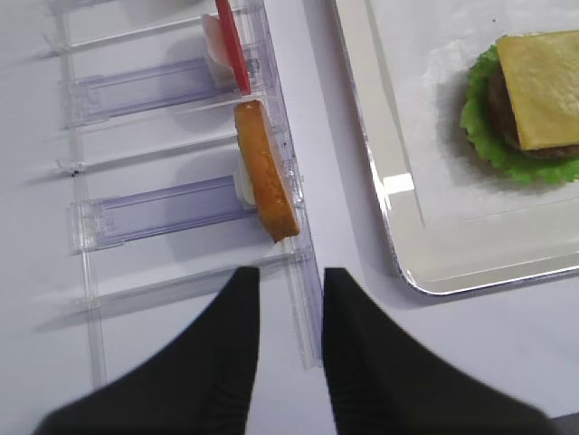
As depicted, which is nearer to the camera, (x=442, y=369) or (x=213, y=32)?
(x=442, y=369)

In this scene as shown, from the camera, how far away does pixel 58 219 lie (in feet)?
1.183

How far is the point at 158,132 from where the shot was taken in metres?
0.369

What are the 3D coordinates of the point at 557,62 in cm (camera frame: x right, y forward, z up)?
(18.4, 30.7, 9.2)

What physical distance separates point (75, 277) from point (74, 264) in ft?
0.035

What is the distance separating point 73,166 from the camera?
368 mm

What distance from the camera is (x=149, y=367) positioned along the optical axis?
70 millimetres

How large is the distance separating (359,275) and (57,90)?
0.296 m

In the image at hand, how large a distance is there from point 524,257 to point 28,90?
0.424 metres

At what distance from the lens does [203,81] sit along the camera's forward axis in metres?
0.375

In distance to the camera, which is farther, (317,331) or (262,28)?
(262,28)

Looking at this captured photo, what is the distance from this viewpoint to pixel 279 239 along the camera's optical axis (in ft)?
0.968

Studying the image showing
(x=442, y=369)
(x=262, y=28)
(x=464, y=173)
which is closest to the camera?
(x=442, y=369)

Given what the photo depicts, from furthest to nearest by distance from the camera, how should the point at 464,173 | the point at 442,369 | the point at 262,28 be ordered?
the point at 262,28 → the point at 464,173 → the point at 442,369

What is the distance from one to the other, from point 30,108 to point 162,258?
0.175 metres

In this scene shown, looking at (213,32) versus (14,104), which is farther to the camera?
(14,104)

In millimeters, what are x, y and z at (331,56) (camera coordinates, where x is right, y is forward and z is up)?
(34, 372, 117)

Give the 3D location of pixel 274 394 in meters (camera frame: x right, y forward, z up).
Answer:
(-0.012, 0.327, -0.145)

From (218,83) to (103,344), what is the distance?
0.733 feet

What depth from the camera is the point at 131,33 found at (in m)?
0.386

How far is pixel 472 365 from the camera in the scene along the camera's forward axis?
32.3cm

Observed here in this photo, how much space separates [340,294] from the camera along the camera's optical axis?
9.9 cm

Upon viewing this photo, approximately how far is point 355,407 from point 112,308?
31.1 centimetres
